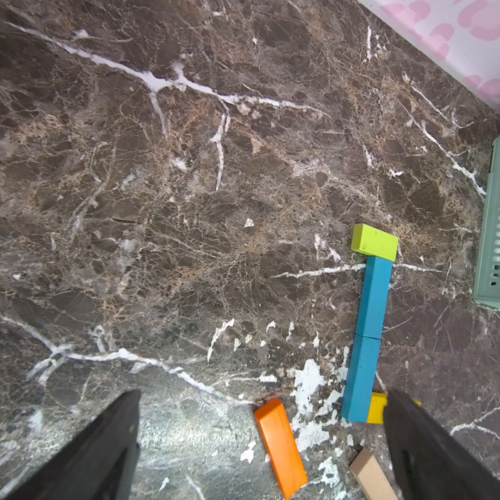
> What three-part shift, in the hand's frame, reaches the orange block at (271, 415)? Answer in metres. Round it.
Looks like 0.01 meters right, 0.18 meters down and 0.12 meters forward.
> Which way must you shift to be aligned with the placed blue block at (357, 396): left or right?
Hmm, right.
> Find: distance between gripper tips and the yellow block at (373, 242). Answer in metres. Round it.
About 0.28 meters from the yellow block at (373, 242).
> What is the depth gap between the gripper fingertips and the placed blue block at (357, 396), along the approach direction only? Answer in metres. Round it.
I'd say 0.15 meters.
